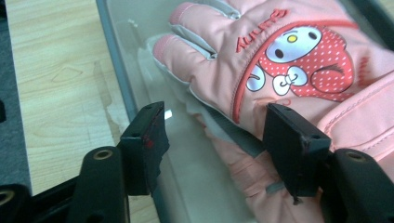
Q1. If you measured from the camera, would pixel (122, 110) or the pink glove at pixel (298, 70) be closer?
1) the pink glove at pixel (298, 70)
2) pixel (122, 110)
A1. 1

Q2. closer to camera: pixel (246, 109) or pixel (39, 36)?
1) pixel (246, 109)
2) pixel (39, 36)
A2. 1

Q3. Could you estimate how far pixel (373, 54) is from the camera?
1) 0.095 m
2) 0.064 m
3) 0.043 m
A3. 1

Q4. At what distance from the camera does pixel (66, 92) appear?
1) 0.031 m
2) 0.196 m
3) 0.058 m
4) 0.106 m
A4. 2

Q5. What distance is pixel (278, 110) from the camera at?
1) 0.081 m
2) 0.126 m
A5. 1

